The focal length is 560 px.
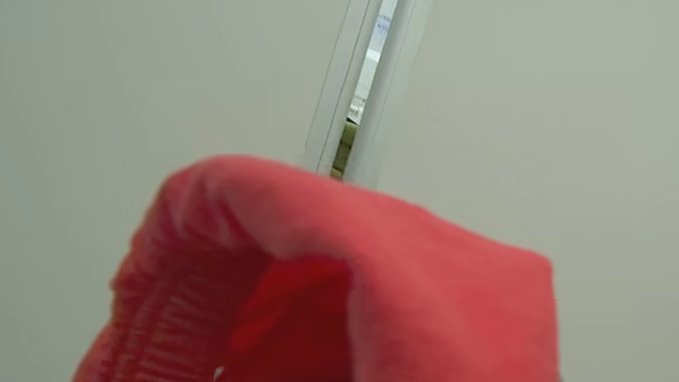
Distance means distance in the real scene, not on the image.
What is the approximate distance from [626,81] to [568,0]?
122 mm

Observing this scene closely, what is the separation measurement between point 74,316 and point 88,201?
0.098 m

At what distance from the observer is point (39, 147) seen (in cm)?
52.9

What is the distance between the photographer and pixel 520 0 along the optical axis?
63.1 cm

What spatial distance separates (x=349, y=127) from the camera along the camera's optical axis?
58.9cm

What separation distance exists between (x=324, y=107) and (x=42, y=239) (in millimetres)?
265

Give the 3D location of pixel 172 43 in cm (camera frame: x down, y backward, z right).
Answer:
(-12.6, -55.7, -14.1)

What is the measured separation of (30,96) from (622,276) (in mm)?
637

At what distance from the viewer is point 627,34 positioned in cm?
66.0

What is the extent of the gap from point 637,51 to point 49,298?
680 millimetres

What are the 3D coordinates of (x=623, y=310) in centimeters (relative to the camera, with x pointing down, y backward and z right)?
(15.0, -64.9, 35.9)

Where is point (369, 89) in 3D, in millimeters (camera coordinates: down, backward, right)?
(-102, -594, 31)

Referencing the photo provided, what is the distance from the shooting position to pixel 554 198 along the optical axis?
63.4cm

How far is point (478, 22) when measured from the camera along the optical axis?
2.030ft

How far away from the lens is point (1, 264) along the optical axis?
51.7 centimetres

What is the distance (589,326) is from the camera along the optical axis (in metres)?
0.637

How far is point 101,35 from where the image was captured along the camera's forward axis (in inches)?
21.43
